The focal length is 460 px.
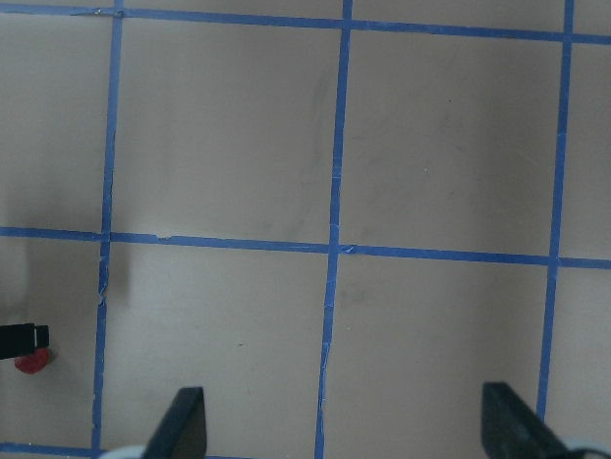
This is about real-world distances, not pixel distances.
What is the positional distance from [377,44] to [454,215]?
0.657 ft

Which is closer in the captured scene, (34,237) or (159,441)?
(159,441)

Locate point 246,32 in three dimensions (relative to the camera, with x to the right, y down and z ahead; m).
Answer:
(-0.063, -0.209, 0.486)

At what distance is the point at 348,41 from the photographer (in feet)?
1.60

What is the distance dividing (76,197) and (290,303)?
257mm

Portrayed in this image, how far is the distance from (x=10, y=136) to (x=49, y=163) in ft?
0.17

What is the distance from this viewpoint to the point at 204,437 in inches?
5.76

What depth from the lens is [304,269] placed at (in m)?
0.49

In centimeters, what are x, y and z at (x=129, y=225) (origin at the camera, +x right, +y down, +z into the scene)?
(-19.0, -0.4, 49.1)

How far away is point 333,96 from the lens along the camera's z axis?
19.20 inches

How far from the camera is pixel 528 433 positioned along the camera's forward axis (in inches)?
4.51

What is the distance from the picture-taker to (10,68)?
487 mm

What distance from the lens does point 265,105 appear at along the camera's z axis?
48.8 cm

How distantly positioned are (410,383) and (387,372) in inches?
1.08

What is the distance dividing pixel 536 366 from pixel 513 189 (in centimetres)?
19.4

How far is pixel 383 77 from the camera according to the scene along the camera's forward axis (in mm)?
487

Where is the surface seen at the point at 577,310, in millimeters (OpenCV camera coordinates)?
(295, 88, 493)

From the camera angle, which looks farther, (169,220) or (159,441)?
(169,220)

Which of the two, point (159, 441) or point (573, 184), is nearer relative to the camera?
point (159, 441)

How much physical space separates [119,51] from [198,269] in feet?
0.81

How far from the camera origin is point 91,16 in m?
0.49
